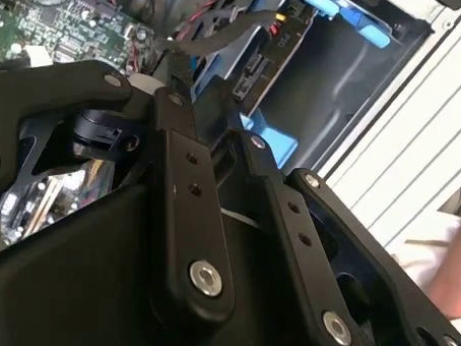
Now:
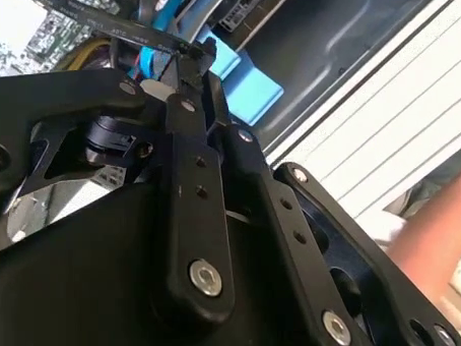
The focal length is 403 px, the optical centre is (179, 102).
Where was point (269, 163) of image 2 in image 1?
hidden
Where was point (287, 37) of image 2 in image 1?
[299, 82]
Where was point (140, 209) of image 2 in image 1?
on the gripper
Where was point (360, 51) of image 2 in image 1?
[363, 97]
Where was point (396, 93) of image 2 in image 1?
[422, 103]
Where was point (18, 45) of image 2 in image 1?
hidden
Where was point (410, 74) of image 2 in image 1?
[433, 84]
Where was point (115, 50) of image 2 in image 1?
hidden
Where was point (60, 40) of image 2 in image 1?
hidden
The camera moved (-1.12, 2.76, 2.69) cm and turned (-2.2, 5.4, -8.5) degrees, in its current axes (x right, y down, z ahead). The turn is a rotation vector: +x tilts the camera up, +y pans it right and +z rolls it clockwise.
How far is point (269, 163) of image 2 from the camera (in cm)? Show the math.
Match in image 1: hidden, so can't triangulate
Depth ≈ 20.7 cm
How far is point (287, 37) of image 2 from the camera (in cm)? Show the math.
Match in image 1: (299, 82)
Lens distortion: small
With the camera's turn undone = (299, 82) rotated by (2.2, -5.4, 8.5) degrees = (262, 82)
Parallax in y = 82 - 37 = 45 px
Pixels from centre = 82 - 102 = -20 px
Depth = (focal length · move down - pixels from centre · move ahead) / parallax = (403 · 2.76 - (-20) · 2.69) / 45 = (1112.28 - (-53.8)) / 45 = 1166.08 / 45 = 25.9 cm
